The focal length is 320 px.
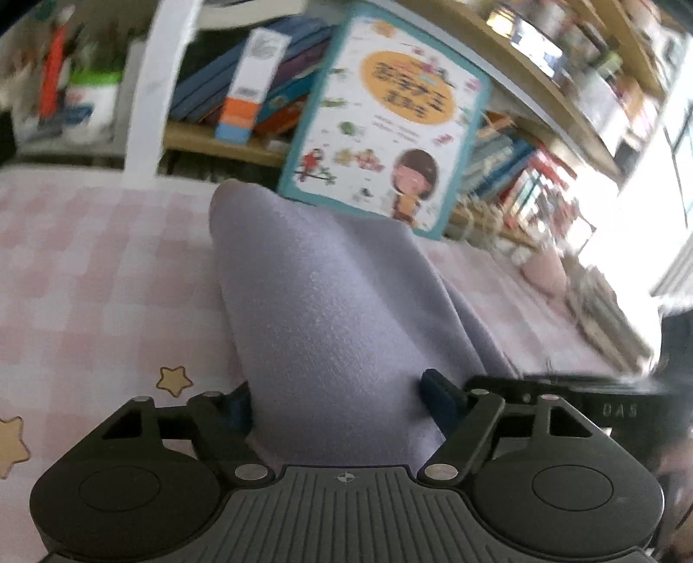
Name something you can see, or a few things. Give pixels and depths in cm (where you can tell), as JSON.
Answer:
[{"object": "pink checked tablecloth", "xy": [87, 267], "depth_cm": 17.5}, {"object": "lavender cloth", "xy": [321, 303]}, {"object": "white shelf post", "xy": [156, 87], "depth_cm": 23.6}]

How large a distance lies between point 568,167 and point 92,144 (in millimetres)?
916

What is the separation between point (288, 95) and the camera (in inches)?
14.29

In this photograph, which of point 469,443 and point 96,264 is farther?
point 96,264

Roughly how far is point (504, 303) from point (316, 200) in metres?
0.28

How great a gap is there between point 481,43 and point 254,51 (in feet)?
1.09

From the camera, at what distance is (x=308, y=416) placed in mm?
105

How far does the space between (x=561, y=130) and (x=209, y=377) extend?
769mm

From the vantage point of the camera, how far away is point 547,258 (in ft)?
1.65

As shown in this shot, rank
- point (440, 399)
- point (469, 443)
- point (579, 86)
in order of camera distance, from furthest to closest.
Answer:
point (579, 86), point (440, 399), point (469, 443)

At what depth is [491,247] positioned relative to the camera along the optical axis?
56.6cm

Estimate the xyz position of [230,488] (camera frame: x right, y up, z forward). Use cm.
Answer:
(-2.4, -3.9, 5.5)

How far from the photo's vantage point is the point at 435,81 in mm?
357

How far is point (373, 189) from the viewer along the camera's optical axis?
1.290ft

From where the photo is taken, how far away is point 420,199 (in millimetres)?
422

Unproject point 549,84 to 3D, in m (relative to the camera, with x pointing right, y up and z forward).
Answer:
(0.324, 0.343, 0.356)

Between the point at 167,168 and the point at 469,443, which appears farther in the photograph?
the point at 167,168

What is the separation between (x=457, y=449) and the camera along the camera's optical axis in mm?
67
